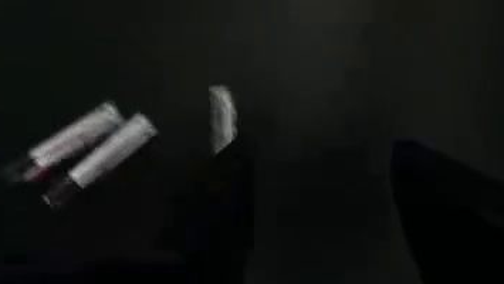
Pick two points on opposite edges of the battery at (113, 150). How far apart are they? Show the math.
Actual size ≈ 4.6 cm
Opposite edges: (50, 205), (149, 120)
Size in the image = sqrt((149 - 50)^2 + (205 - 120)^2) = 130 px
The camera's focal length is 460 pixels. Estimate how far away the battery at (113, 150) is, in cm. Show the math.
Depth = focal length * actual size / size in the image = 460 * 4.6 / 130 = 16.3 cm
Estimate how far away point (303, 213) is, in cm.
17.2
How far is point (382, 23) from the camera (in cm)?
18.5
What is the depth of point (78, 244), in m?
0.163
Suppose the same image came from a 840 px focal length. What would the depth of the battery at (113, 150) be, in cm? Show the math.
Depth = focal length * actual size / size in the image = 840 * 4.6 / 130 = 29.7 cm
